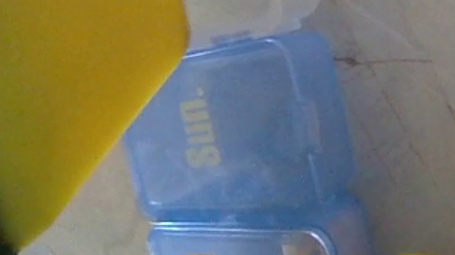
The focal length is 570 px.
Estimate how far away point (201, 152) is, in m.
0.099
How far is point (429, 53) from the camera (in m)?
0.093
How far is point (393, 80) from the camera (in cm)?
9.7
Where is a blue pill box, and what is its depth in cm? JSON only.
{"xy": [246, 133], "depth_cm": 9.5}
